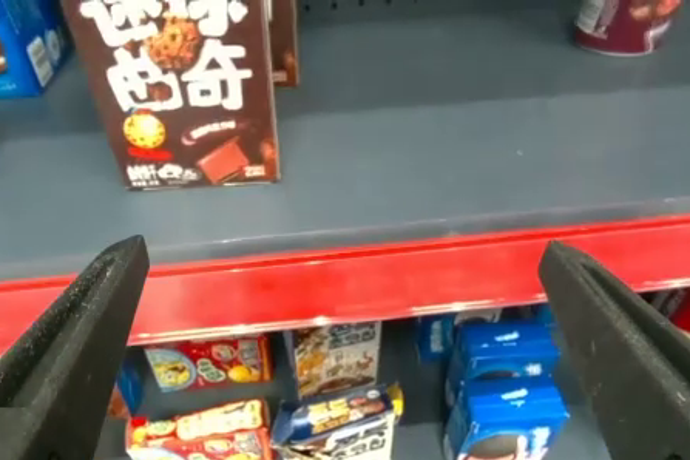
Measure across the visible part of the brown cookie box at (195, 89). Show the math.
Physical span ≈ 8.9 cm
Edge pixels: (94, 96), (273, 85)
Span in the image = √((273 - 94)² + (96 - 85)²) = 179 px
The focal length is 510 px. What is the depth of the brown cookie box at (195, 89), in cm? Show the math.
Distance = focal length · physical span / span in the image = 510 · 8.9 / 179 = 25.4 cm
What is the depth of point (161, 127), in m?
0.26
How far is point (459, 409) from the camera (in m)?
0.51
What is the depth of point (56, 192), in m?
0.29
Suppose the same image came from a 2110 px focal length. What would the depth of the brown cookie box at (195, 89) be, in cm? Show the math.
Distance = focal length · physical span / span in the image = 2110 · 8.9 / 179 = 104.9 cm
